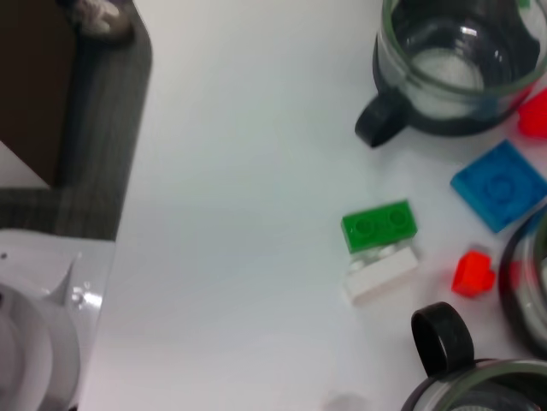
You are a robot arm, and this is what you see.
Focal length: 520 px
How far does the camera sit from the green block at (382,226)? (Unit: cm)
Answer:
It's about 24.2 centimetres away.
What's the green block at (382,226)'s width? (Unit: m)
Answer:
Approximately 0.017 metres.
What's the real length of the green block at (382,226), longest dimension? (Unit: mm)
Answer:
around 33 millimetres
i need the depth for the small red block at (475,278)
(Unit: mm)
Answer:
Maybe 228 millimetres.
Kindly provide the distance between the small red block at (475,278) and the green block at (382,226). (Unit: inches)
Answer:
Best guess: 1.8 inches.
